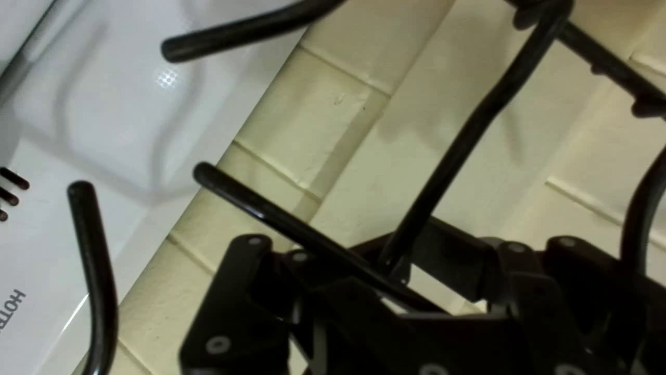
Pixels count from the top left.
Operator: I'm trying to figure out if the spot at [150, 332] or the spot at [177, 355] is closer to the camera. Which?
Robot: The spot at [177, 355].
Operator: Tell me the depth offset from the spot at [553, 329] to the spot at [529, 150].
Robot: 13.6cm.
Operator: Estimate depth: the spot at [587, 97].
Robot: 21.1cm.
